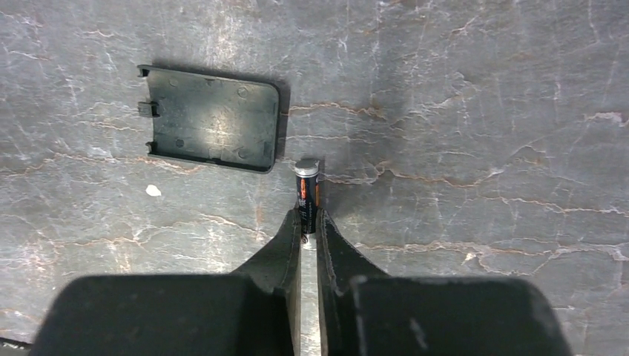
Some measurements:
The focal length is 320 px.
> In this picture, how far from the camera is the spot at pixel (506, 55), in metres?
~0.115m
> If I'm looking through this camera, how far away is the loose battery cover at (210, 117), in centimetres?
~13.6cm
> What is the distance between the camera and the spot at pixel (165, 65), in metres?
~0.130m
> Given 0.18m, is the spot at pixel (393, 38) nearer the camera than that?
yep
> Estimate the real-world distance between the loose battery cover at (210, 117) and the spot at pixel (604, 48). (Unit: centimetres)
~14.9cm
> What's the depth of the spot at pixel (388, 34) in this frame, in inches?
~4.6in
